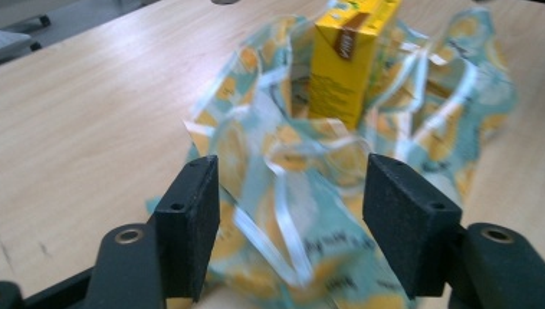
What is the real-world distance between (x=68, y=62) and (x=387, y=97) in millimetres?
382

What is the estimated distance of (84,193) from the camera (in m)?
0.249

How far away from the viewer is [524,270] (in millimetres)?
56

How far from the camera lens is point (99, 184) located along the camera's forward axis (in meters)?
0.254

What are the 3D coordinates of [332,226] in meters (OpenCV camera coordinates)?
(0.032, 0.038, 0.166)

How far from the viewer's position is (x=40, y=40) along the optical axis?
1593 mm

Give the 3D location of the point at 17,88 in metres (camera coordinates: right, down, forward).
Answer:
(-0.296, -0.077, 0.350)

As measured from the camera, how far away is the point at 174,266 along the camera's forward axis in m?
0.072

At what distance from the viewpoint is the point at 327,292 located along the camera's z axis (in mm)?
171

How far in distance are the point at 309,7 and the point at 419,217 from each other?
458 millimetres

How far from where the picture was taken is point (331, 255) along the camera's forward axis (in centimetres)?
16.0

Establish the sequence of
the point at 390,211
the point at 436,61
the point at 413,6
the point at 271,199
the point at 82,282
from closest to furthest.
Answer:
the point at 82,282 < the point at 390,211 < the point at 271,199 < the point at 436,61 < the point at 413,6

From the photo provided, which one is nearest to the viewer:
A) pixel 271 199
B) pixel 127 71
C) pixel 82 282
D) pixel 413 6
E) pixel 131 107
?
pixel 82 282

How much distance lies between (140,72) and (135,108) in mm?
68

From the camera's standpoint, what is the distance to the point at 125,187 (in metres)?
0.252

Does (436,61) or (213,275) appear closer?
(213,275)

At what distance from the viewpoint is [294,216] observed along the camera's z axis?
0.170 metres

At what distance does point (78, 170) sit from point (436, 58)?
31.9cm

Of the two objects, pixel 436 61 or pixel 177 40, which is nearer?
pixel 436 61

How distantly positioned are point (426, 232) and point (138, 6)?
2171 millimetres

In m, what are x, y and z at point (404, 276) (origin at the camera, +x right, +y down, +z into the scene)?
(0.034, 0.031, 0.080)

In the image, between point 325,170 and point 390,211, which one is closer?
point 390,211

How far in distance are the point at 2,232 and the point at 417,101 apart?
32.9 cm
